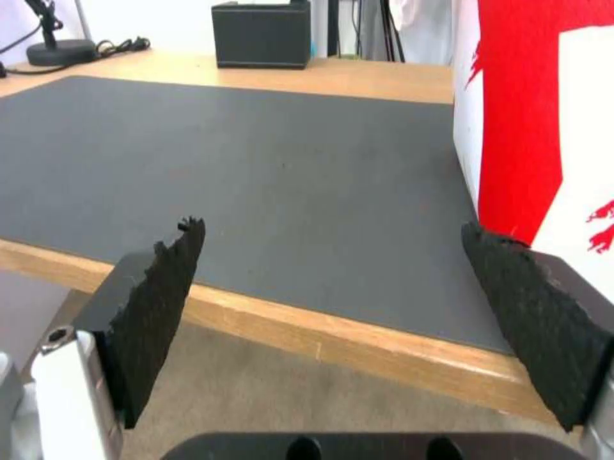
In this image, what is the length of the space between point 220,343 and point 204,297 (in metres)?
0.99

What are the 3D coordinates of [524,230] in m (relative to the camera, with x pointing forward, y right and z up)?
(0.171, 0.119, -0.001)

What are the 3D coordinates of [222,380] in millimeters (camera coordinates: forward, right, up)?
(1045, -286, -383)

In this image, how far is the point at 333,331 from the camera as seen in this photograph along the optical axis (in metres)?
0.20

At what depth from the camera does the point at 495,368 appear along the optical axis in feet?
0.59

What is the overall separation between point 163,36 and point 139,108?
0.47 meters

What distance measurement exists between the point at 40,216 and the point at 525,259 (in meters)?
0.39

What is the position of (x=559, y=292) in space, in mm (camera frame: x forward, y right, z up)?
(82, 67, -13)

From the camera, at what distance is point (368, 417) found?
3.143 ft

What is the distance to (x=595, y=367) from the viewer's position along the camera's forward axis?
0.07 meters

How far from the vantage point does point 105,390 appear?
71mm

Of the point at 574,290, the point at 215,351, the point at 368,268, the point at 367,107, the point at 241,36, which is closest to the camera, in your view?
the point at 574,290

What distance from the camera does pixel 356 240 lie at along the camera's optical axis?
27.2cm

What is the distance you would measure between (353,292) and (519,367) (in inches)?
4.15

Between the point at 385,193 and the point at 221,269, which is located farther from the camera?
the point at 385,193

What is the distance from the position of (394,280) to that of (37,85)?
75.2cm

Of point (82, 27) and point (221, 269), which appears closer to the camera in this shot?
point (221, 269)

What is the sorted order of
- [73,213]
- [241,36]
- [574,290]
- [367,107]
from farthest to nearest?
[241,36]
[367,107]
[73,213]
[574,290]

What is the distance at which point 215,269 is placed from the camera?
0.827ft

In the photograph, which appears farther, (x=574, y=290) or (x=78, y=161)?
(x=78, y=161)

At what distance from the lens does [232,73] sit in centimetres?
67.1

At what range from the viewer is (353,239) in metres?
0.27

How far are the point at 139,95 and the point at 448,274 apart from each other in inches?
22.23
